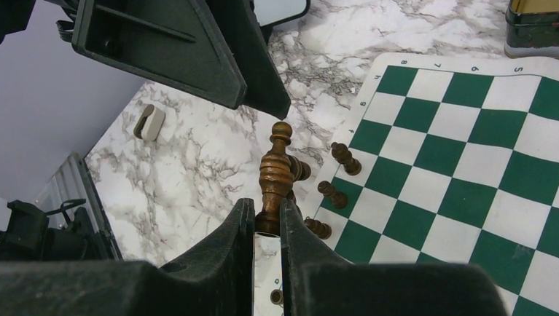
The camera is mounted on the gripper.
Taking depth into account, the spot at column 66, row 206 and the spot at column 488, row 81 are 28 in apart.
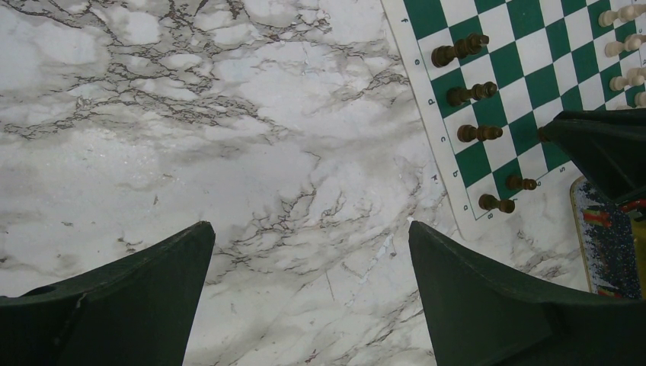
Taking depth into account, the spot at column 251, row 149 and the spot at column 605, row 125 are 11 in apart.
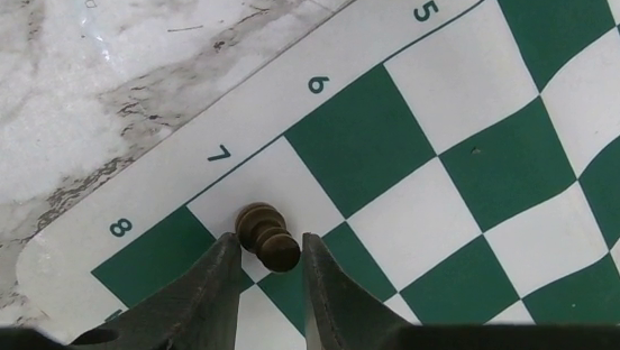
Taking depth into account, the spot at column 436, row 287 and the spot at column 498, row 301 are 1 in apart.
